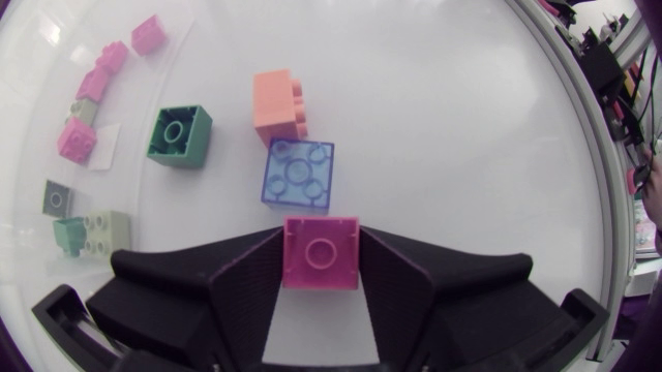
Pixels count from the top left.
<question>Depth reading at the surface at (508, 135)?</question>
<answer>The distance between the camera and the surface at (508, 135) comes out to 5.2 in.</answer>
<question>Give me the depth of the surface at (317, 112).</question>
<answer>The scene depth at the surface at (317, 112) is 5.4 in.</answer>
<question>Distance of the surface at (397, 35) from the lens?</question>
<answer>The range from the camera to the surface at (397, 35) is 6.2 in.</answer>
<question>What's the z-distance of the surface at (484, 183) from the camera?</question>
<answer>The distance between the lens and the surface at (484, 183) is 4.8 in.</answer>
